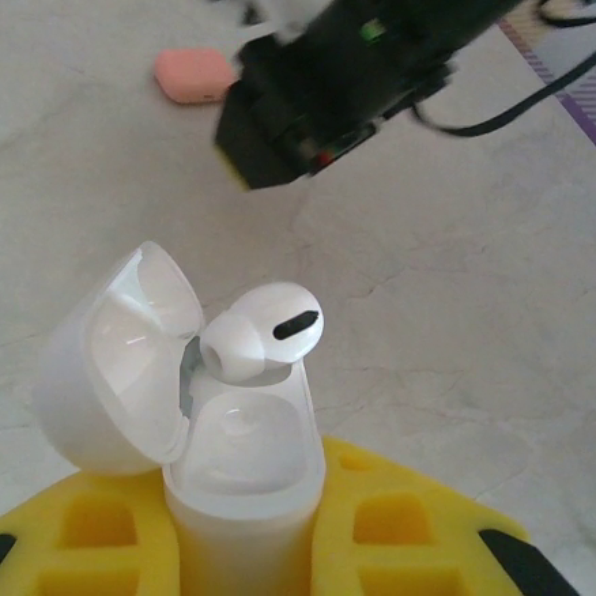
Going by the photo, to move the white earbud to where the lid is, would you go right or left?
left
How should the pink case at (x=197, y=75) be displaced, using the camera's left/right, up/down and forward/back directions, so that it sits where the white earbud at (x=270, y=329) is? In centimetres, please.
right by 4, down by 15 and back by 30
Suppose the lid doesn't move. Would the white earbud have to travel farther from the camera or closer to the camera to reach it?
closer
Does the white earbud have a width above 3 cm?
No.
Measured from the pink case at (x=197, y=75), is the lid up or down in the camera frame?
down
